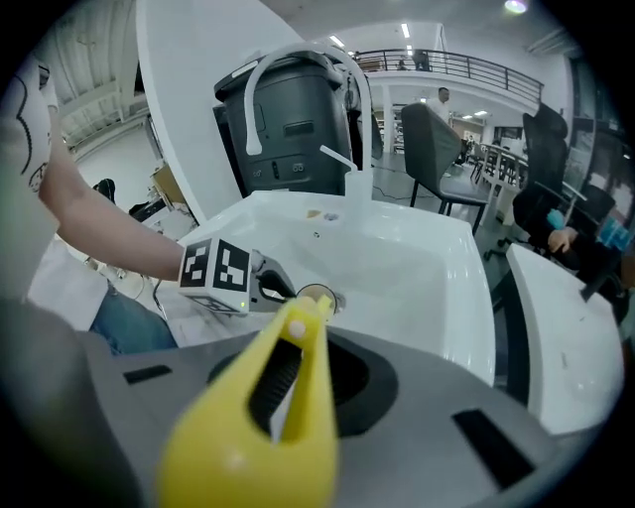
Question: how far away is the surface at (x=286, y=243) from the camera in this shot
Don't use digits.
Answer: forty-five centimetres

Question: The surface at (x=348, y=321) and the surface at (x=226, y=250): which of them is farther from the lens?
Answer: the surface at (x=348, y=321)

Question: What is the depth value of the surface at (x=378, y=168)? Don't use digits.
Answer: two hundred fifty-four centimetres

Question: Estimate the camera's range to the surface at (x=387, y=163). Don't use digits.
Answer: two hundred sixty-four centimetres

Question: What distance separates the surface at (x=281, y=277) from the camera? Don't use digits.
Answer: twenty-seven centimetres

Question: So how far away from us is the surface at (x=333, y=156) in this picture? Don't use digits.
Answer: twenty-six centimetres

